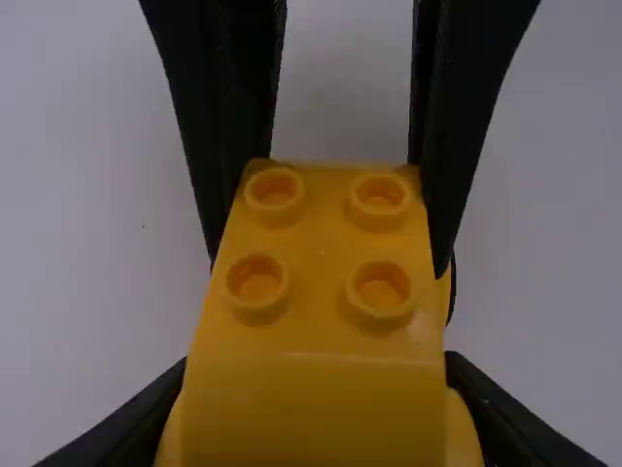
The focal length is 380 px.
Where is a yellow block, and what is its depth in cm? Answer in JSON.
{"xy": [316, 369], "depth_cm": 4.9}
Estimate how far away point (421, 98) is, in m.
0.09
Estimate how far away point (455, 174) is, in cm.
6.3
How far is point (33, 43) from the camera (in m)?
0.22
